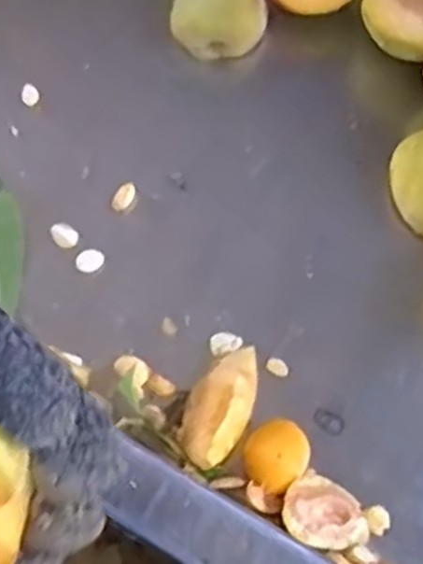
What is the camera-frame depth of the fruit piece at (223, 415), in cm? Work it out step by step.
Edges: (252, 346), (197, 467)
Real span across the line of sight ~ 5.7 cm
Span in the image = sqrt((252 - 197)**2 + (467 - 346)**2) = 133 px
Focal length ~ 750 px
Distance = focal length * real span / span in the image = 750 * 5.7 / 133 = 32.1 cm
